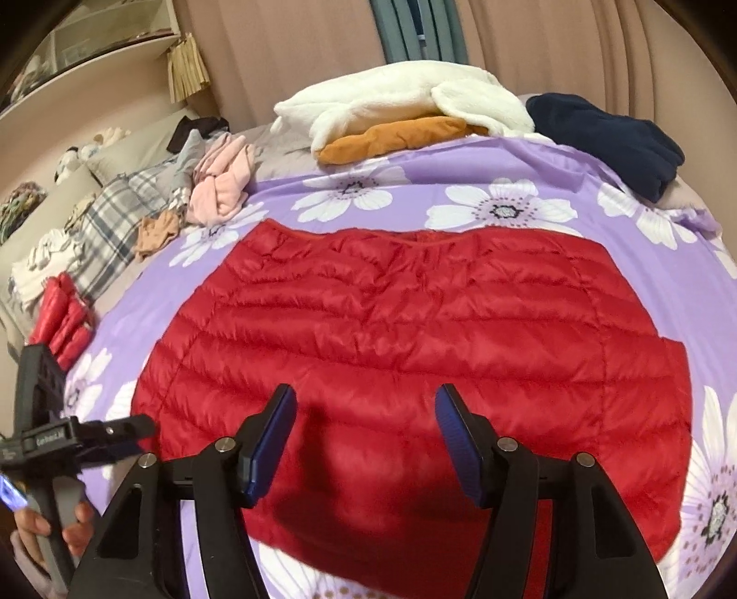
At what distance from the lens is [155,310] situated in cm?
39.8

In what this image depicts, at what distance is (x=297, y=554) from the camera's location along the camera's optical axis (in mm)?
107

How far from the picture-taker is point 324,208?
19.22 inches

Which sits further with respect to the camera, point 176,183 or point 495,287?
point 176,183

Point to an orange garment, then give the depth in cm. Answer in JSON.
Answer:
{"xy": [392, 138], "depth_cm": 44.9}

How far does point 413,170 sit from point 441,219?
0.15 metres

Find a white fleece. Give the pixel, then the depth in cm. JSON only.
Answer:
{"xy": [406, 106], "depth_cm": 43.3}

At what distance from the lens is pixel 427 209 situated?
1.323ft

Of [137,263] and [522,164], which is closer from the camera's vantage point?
[522,164]

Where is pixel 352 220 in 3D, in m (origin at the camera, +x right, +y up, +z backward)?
(-0.024, 0.152, -0.429)

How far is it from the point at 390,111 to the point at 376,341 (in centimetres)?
50.7

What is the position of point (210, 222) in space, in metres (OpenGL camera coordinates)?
(-0.381, 0.229, -0.585)

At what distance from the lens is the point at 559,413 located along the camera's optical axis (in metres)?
0.11

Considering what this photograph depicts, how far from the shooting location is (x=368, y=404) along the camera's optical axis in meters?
0.13

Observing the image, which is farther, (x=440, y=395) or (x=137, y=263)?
(x=137, y=263)

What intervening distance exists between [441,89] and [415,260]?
1.542ft

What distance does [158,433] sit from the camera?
15.7cm

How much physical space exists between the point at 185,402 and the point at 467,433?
0.18m

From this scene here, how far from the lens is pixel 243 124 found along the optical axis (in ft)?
3.98
